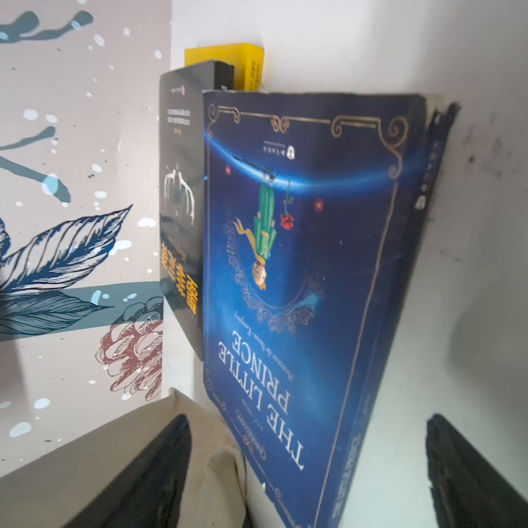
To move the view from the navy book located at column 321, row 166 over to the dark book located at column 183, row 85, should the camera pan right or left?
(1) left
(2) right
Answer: (1)
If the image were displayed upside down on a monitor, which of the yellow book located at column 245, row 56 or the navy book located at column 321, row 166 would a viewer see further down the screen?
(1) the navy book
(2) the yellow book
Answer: (2)
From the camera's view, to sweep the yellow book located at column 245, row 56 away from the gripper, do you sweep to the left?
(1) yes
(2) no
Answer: (1)
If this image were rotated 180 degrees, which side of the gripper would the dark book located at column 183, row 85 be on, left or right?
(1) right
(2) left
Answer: (1)
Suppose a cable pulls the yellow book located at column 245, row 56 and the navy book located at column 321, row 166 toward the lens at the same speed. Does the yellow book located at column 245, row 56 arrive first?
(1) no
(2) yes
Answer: (1)
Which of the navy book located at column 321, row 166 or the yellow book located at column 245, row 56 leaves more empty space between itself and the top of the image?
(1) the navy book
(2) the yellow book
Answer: (1)
